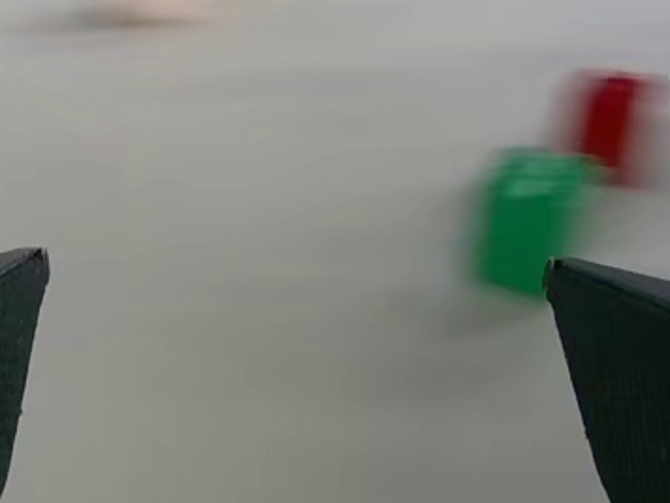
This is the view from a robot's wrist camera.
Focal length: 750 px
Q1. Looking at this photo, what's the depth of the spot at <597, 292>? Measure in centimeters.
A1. 9.5 cm.

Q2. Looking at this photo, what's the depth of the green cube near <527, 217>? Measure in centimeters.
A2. 25.0 cm.

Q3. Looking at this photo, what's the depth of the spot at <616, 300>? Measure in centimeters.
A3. 9.0 cm.

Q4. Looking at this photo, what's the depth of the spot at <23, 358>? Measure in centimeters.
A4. 8.9 cm.

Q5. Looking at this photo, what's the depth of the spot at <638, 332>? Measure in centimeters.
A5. 8.5 cm.

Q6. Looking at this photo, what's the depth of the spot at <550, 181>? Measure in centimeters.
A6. 25.1 cm.

